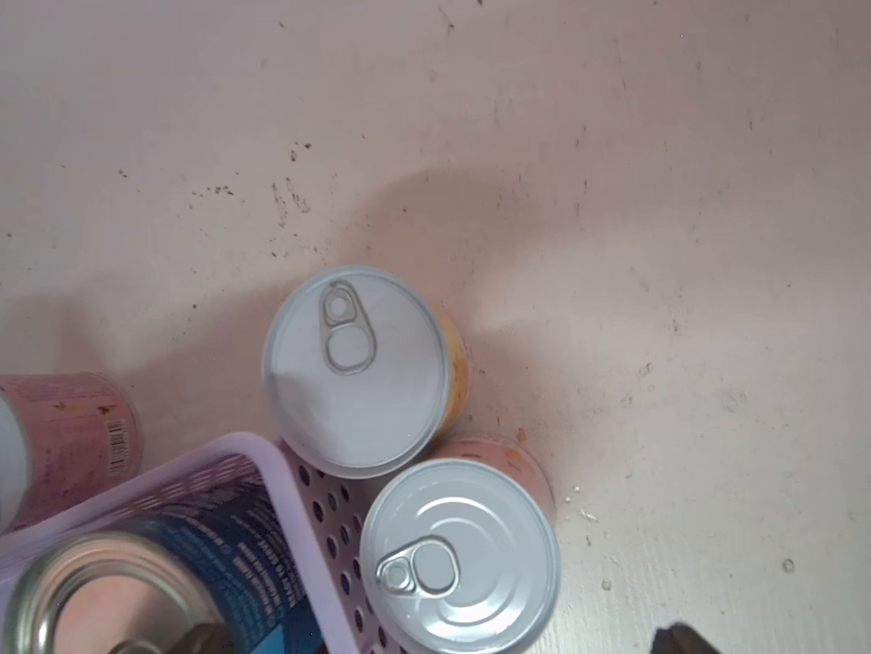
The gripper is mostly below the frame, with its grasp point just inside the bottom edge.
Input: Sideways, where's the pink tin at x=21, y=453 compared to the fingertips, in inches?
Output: 8.0 in to the left.
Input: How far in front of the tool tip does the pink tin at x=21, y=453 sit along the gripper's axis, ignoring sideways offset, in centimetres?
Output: 11.5 cm from the fingertips.
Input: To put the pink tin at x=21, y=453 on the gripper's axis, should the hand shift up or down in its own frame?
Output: It's down.
